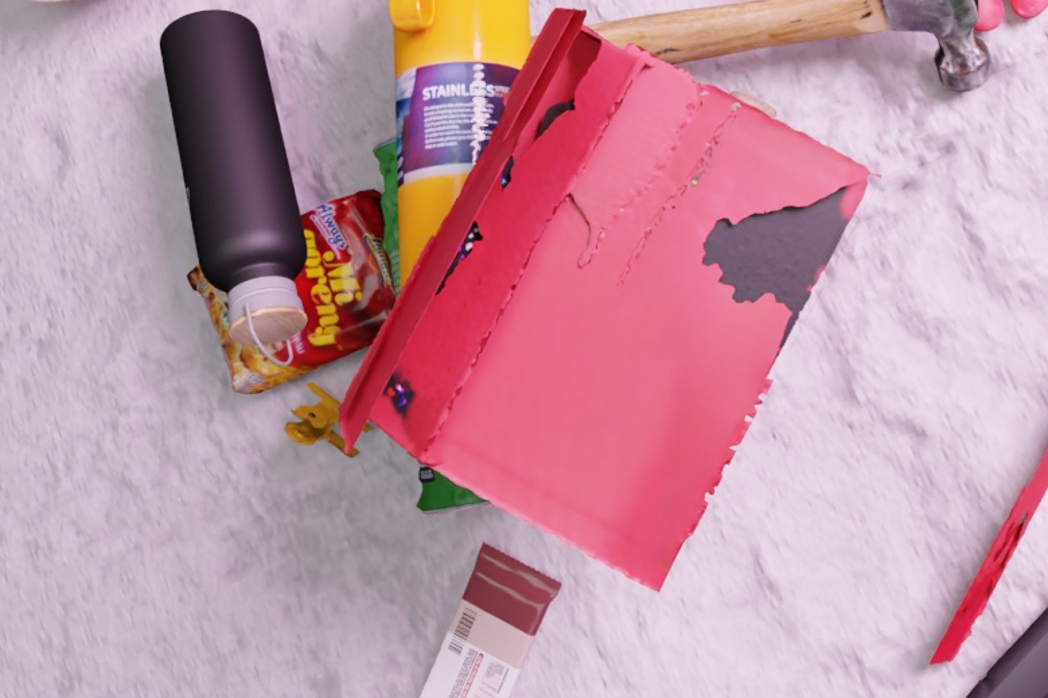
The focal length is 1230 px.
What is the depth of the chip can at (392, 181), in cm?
72.8
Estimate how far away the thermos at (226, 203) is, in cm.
74.3
